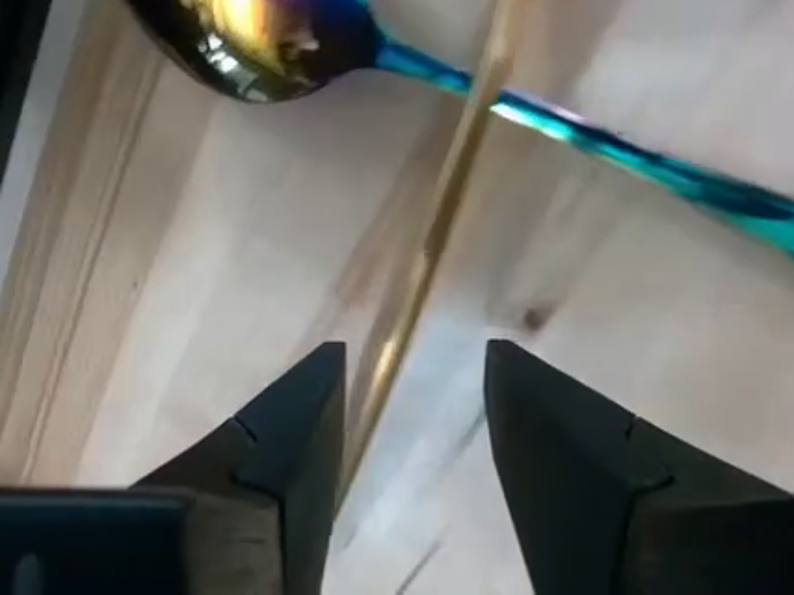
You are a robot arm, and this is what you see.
If the image is given a quarter turn counterclockwise, would the iridescent spoon at (274, 10) end up below or above the gold spoon at (462, 149)?
Answer: Below.
In the camera's image, would moving the gold spoon at (462, 149) straight to the right head it toward the iridescent spoon at (274, 10)?
Answer: No.
